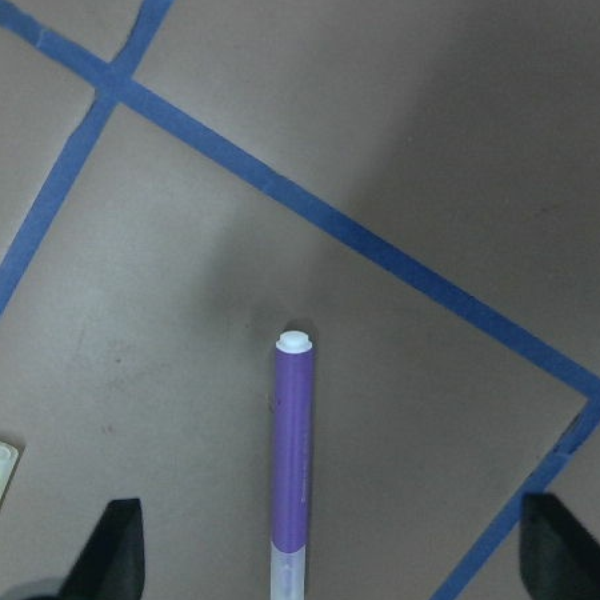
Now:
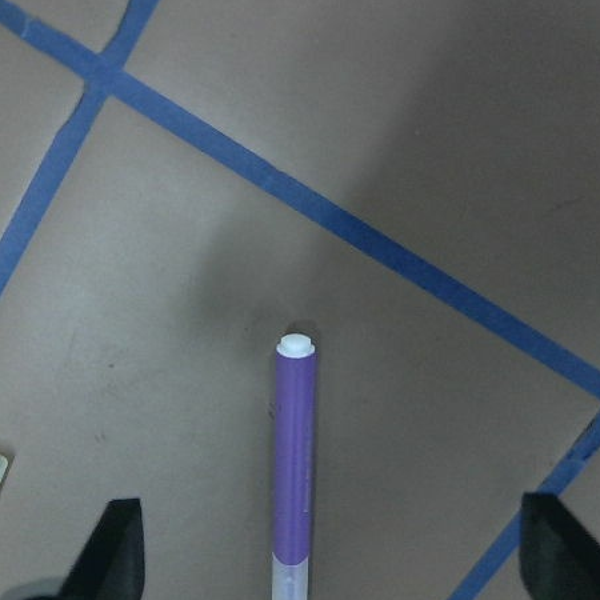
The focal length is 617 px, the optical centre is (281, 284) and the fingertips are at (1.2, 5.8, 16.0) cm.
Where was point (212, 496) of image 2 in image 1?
[214, 487]
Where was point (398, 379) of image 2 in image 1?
[391, 374]
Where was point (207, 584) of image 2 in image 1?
[207, 571]
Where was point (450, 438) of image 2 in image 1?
[441, 431]
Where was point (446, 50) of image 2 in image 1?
[437, 64]
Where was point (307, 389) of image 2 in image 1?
[305, 384]
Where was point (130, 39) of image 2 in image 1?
[138, 49]
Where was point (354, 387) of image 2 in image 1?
[349, 382]
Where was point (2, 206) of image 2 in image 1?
[15, 206]
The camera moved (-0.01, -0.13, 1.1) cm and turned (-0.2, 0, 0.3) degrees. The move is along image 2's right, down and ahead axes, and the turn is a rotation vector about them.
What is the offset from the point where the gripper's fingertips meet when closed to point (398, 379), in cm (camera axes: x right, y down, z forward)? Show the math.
In image 1: (391, 374)
Lens distortion: small
Without the rotation = (391, 374) rotated by (0.2, 0, -0.3) degrees = (391, 371)
Disparity in y = 371 − 379 = -8 px, too small to triangulate
Estimated depth ≈ 23.2 cm
Right of the camera = (x − centre x) × depth ÷ focal length = (398 − 281) × 23.2 ÷ 617 = 4.4 cm
Down from the camera = (y − centre y) × depth ÷ focal length = (379 − 284) × 23.2 ÷ 617 = 3.6 cm
From the fingertips = (right, down, depth) − fingertips = (4.4, 3.6, 23.2) − (1.2, 5.8, 16.0) = (3.2, -2.2, 7.2) cm
Is that point where the fingertips would close? no
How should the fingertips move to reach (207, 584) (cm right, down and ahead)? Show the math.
In image 1: (207, 571)
Lens distortion: small
Without the rotation = (207, 571) rotated by (0.2, 0, -0.3) degrees = (209, 569)
Disparity in y = 569 − 584 = -15 px
Pixels from centre = 569 − 284 = 285 px
Depth = (focal length × move down − pixels from centre × move ahead) ÷ disparity = (617 × (-0.13) − 285 × 1.1) ÷ (-15) = (-80.21 − 313.5) ÷ (-15) = -393.71 ÷ (-15) = 26.2 cm
Right of the camera = (x − centre x) × depth ÷ focal length = (207 − 281) × 26.2 ÷ 617 = -3.1 cm
Down from the camera = (y − centre y) × depth ÷ focal length = (584 − 284) × 26.2 ÷ 617 = 12.7 cm
From the fingertips = (right, down, depth) − fingertips = (-3.1, 12.7, 26.2) − (1.2, 5.8, 16.0) = (-4.3, 6.9, 10.2) cm
Is that point where the fingertips would close? no
